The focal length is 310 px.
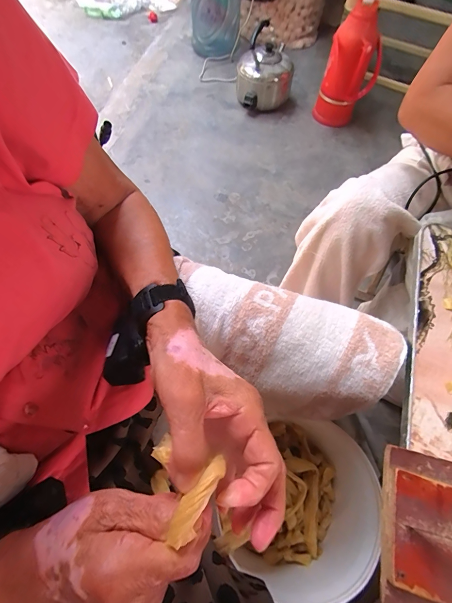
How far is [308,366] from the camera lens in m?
0.347

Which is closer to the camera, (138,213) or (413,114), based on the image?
(138,213)

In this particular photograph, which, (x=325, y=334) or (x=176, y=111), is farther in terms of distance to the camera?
(x=176, y=111)

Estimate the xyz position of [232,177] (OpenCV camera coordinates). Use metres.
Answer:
(0.026, -0.494, 1.219)

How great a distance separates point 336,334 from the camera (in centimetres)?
34.2

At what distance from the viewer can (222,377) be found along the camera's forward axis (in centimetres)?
20.5

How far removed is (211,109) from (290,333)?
1.517 meters

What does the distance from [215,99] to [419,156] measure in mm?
1243

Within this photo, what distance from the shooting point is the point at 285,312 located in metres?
0.351

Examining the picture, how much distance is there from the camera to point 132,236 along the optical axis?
0.313 meters

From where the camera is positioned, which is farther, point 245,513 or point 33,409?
point 33,409

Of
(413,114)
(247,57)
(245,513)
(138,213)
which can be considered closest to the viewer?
(245,513)

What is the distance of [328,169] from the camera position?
4.072ft

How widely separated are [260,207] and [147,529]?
1098 mm

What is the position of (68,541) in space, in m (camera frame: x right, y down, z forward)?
(-0.090, 0.136, 0.174)

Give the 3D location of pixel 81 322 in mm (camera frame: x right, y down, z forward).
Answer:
(-137, 20, 288)

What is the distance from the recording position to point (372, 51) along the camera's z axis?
4.281ft

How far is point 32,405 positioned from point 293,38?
2.539 m

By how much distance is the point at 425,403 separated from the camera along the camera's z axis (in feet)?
1.035

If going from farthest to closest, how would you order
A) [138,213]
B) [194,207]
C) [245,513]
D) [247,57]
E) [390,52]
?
[390,52] > [247,57] > [194,207] > [138,213] > [245,513]

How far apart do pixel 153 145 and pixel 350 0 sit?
3.743 ft

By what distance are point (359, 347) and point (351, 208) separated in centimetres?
26.4

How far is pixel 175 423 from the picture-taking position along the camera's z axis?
0.594ft
